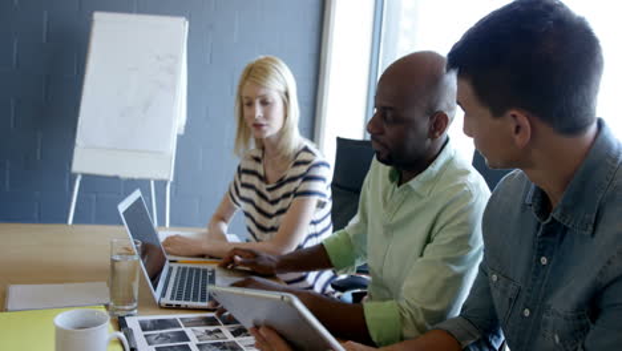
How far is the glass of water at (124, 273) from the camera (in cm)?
104.9
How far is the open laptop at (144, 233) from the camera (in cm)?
123.9
